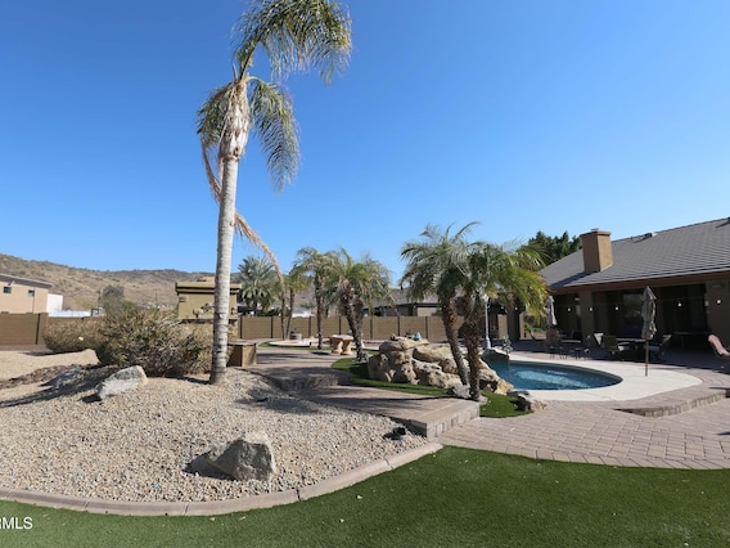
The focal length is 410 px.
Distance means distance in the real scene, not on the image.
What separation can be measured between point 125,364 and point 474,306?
286 inches

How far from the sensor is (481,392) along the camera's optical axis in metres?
9.05

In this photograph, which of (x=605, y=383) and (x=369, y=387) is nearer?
(x=369, y=387)

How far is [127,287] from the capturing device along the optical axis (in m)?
65.9

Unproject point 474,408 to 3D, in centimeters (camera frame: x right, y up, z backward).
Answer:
(192, -236, -718)

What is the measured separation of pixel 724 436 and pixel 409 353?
240 inches

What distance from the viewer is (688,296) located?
20.0m

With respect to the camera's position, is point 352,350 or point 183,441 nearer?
point 183,441

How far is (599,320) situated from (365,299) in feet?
45.4

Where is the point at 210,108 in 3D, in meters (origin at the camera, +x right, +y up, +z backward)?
(-3.65, 3.88, -9.42)

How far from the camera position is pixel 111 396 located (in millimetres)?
6498

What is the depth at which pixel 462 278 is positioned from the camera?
7941mm

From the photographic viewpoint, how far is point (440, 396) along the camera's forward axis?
327 inches

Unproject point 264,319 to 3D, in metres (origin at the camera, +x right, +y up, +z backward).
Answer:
(-8.11, -3.67, -32.22)

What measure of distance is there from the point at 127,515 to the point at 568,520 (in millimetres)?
3986

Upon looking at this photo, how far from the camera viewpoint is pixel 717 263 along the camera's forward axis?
54.9 feet

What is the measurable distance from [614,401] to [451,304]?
381 centimetres

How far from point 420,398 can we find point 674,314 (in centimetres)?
1875

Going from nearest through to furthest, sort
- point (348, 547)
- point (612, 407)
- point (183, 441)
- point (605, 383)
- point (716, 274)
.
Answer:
point (348, 547)
point (183, 441)
point (612, 407)
point (605, 383)
point (716, 274)

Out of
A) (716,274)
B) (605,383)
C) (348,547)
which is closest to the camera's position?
(348,547)

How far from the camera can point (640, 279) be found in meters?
18.4

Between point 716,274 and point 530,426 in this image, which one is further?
point 716,274

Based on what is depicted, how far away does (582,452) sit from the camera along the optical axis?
541 centimetres
